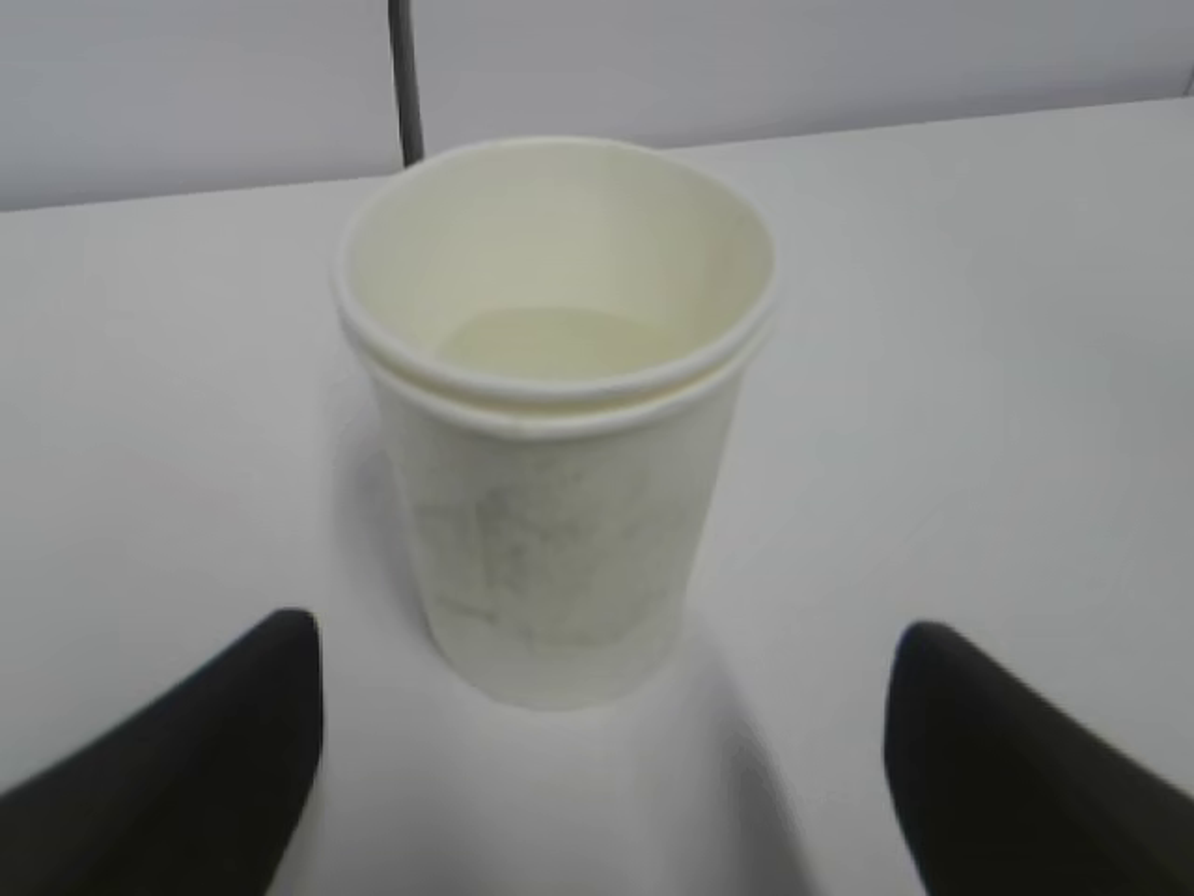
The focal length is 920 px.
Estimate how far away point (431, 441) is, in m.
0.120
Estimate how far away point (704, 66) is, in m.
0.361
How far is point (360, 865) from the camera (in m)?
0.144
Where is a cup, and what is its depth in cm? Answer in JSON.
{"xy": [579, 396], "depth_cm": 11.2}
